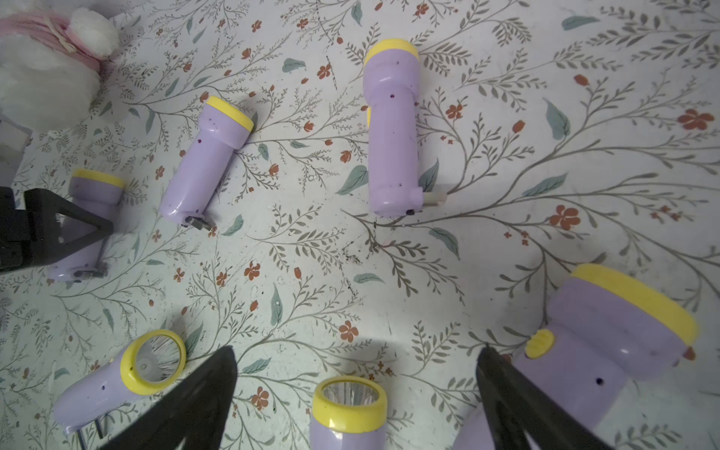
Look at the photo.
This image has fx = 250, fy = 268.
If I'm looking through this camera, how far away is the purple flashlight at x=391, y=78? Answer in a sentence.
It's roughly 7.3in from the lens.

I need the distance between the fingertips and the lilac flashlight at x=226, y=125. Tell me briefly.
Approximately 9.4in.

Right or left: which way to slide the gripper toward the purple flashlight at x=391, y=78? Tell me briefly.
right

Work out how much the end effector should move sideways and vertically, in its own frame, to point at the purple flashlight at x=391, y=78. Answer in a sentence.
You'd move 0.9in to the right and 3.6in up.

